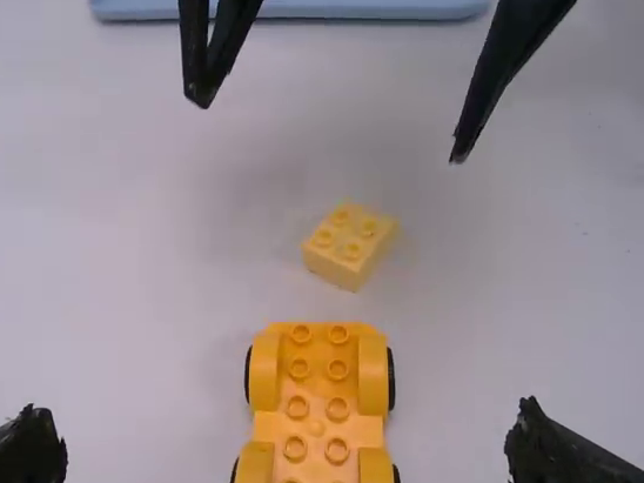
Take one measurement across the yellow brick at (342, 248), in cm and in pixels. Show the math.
Actual size ≈ 4.3 cm
Opposite edges: (323, 278), (369, 210)
Apparent size = √((369 − 323)² + (278 − 210)²) = 82 px
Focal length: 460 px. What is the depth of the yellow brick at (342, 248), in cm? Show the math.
Depth = focal length × actual size / apparent size = 460 × 4.3 / 82 = 24.1 cm
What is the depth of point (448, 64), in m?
0.346
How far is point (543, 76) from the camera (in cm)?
32.5
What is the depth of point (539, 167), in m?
0.273
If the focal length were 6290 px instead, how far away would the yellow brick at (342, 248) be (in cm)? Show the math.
Depth = focal length × actual size / apparent size = 6290 × 4.3 / 82 = 329.8 cm
